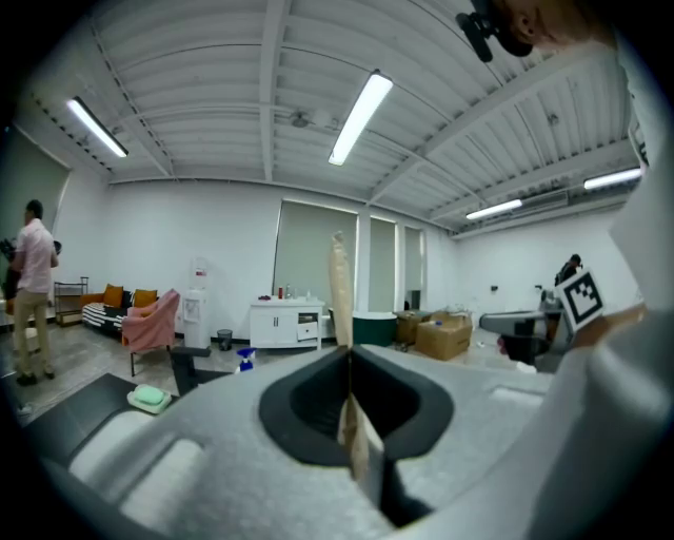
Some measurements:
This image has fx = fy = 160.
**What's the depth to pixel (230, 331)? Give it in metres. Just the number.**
2.43

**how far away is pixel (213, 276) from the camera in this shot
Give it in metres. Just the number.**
2.55

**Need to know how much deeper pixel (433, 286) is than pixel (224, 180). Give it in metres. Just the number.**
1.86

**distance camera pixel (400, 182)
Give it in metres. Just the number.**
3.23

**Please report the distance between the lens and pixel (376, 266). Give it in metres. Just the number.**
4.06

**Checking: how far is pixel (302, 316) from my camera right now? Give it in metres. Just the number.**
2.64

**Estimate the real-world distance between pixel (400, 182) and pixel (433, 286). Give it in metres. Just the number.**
3.21

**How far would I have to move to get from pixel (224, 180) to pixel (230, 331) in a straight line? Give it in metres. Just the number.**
3.10

